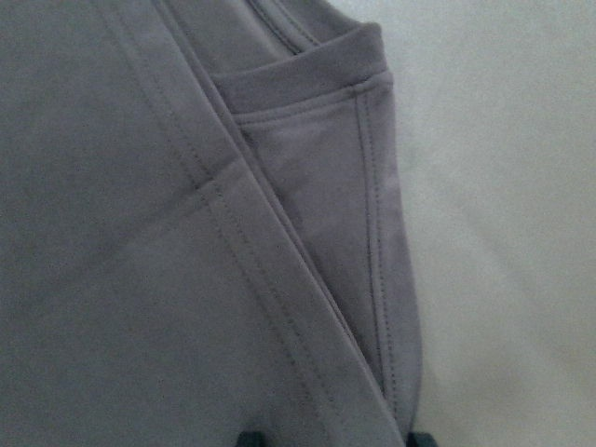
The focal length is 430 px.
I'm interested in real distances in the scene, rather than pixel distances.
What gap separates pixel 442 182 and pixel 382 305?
4.9 centimetres

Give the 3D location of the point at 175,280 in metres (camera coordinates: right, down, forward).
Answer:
(-0.044, 0.021, 0.153)

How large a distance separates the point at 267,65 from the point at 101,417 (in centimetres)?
13.9

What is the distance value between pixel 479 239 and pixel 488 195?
0.65 inches

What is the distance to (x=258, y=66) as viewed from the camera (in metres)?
0.162

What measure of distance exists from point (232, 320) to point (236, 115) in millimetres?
75

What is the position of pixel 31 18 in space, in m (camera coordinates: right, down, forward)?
(-0.105, -0.080, 0.168)

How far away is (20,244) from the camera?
0.158 m

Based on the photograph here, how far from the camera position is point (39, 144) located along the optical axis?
0.530 feet

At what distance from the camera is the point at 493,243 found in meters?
0.152

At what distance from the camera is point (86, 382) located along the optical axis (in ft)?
0.495

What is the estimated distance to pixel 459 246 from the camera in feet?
0.499

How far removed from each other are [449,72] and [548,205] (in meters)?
0.060

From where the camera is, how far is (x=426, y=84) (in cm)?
16.0

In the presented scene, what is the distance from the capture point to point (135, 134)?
0.161 metres

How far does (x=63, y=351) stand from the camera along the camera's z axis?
0.152 m

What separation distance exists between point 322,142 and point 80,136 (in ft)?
0.297

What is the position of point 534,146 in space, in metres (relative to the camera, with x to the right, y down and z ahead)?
(0.085, -0.027, 0.155)
